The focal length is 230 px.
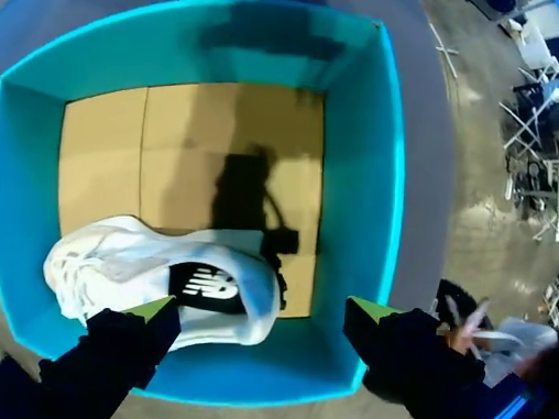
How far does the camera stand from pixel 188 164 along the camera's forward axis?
24.1 centimetres

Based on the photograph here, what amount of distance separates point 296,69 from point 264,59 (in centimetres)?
3.5

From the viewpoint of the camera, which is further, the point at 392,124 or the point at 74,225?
the point at 74,225

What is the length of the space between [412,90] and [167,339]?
392mm

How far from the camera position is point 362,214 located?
0.170 meters

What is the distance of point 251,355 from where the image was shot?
19.4 centimetres

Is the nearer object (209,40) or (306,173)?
(209,40)

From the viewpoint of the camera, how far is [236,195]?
0.251 metres

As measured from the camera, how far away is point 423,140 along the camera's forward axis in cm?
28.4

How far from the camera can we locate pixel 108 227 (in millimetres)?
202

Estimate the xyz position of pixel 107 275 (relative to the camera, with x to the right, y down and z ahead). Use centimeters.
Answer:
(-13.0, 5.1, 13.7)

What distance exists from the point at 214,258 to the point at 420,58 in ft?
1.373

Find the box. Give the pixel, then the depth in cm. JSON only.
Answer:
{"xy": [364, 163], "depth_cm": 16.8}

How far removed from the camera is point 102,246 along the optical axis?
0.179m

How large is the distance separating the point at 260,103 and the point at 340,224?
0.159 meters

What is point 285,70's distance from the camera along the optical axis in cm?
20.8

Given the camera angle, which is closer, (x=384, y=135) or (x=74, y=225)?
(x=384, y=135)

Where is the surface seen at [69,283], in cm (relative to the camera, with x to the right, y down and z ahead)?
(-19.2, 6.8, 14.1)
